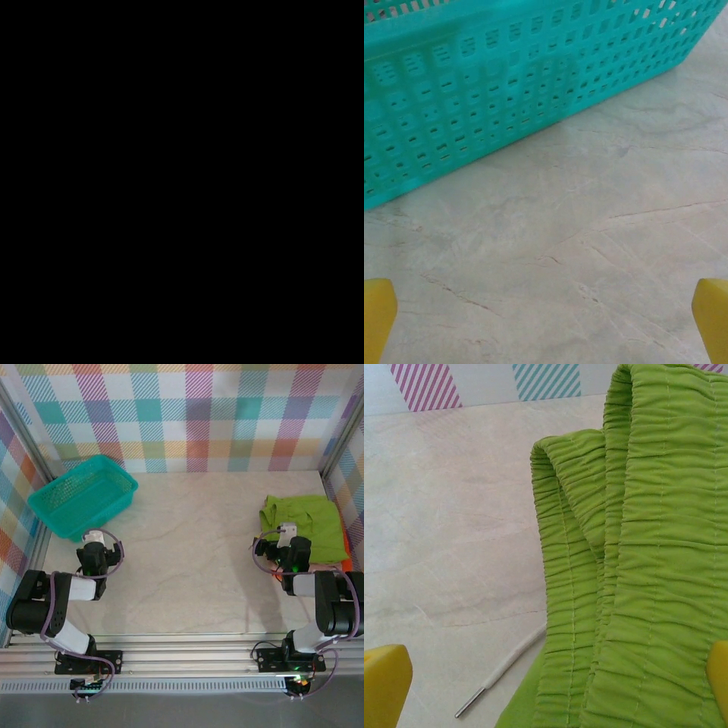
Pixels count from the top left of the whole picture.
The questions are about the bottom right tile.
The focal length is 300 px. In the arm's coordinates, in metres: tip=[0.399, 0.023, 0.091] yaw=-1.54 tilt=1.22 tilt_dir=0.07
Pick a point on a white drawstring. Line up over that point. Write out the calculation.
White drawstring: pixel (501, 670)
Going straight down, the gripper lands at: (576, 723)
Offset right in the picture ≈ -0.042 m
Offset up in the picture ≈ 0.029 m
Picture right, in the arm's axes = (cos(yaw), sin(yaw)) = (cos(-1.54), sin(-1.54)) = (0.031, -1.000)
Picture up, in the arm's axes = (-sin(yaw), cos(yaw)) = (1.000, 0.031)
Move = offset right · picture right + offset up · picture up = -0.042 · (0.031, -1.000) + 0.029 · (1.000, 0.031) = (0.028, 0.043) m
Goal = tip + move = (0.399, 0.023) + (0.028, 0.043) = (0.427, 0.066) m
Length of the move = √(0.028² + 0.043²) = 0.051 m
Already lined up (within 0.02 m)? 0.051 ≥ 0.02, so no
